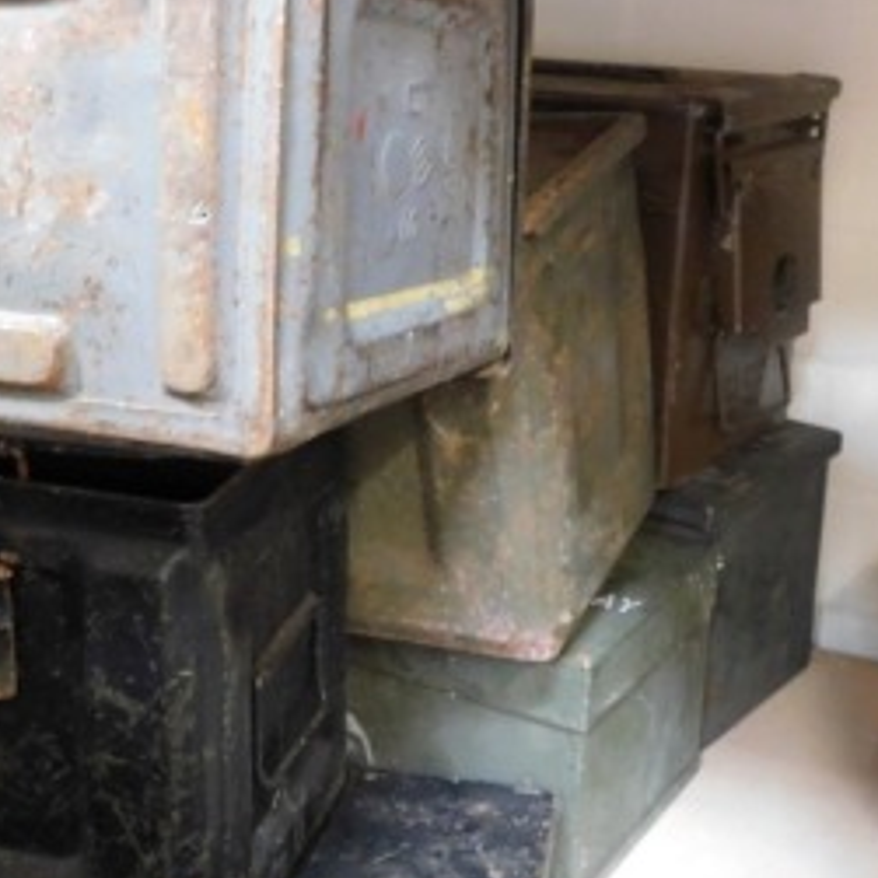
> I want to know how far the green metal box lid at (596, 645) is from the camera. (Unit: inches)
Its depth is about 40.4 in.
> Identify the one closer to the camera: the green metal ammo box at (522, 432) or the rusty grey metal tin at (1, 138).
The closer one is the rusty grey metal tin.
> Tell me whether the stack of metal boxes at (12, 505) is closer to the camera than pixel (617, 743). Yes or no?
yes
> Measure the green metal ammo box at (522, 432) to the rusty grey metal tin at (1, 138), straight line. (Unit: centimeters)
approx 29.9 cm
